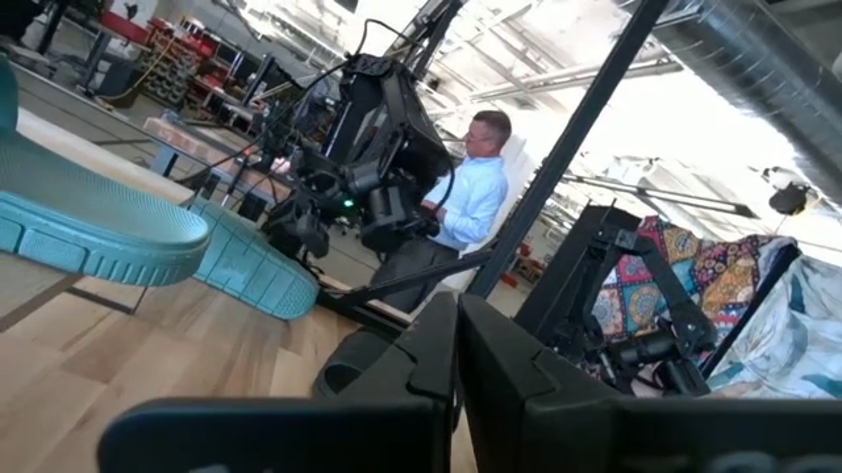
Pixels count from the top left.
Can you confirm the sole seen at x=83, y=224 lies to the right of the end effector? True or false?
false

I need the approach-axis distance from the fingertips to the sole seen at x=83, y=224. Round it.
9 centimetres

